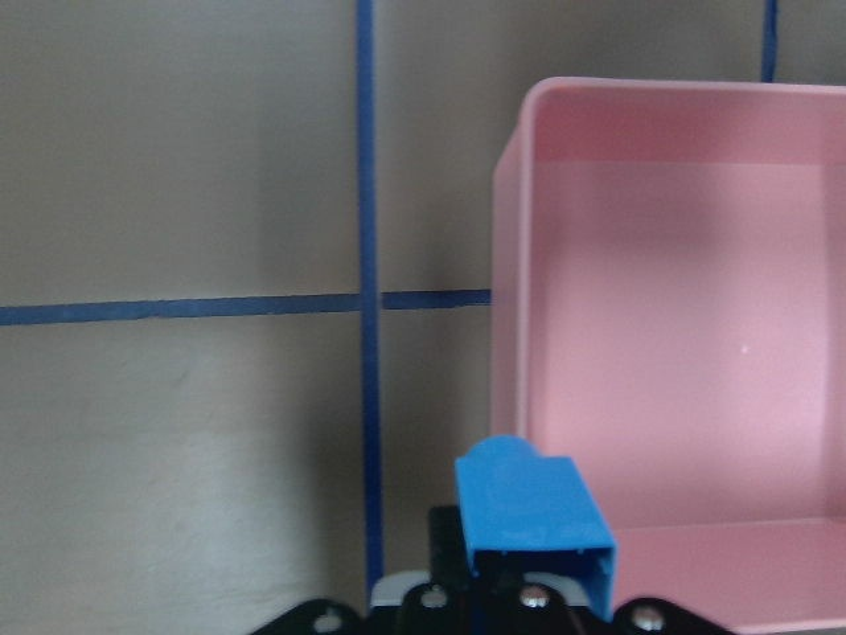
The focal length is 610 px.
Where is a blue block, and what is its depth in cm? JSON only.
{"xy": [530, 509], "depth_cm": 13.0}
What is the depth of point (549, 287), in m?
0.367
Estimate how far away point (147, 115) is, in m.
0.345
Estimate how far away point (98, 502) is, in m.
0.348
